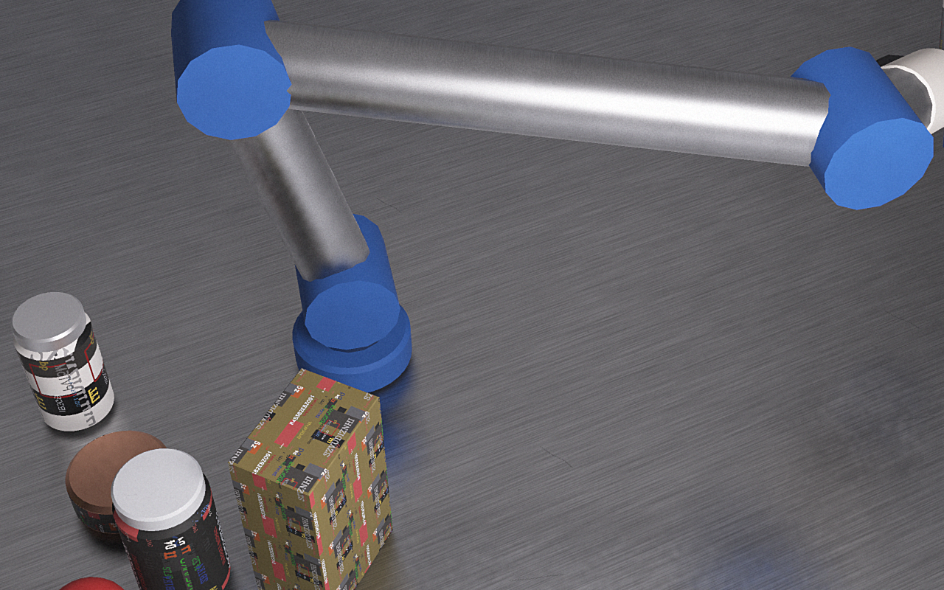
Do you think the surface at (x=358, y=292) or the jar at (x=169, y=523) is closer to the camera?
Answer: That's the jar at (x=169, y=523).
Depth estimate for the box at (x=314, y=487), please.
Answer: Around 885 mm.
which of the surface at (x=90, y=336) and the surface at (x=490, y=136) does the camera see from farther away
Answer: That would be the surface at (x=490, y=136).
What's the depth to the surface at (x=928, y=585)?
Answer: About 1012 mm.
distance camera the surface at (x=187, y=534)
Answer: 940 mm, roughly.
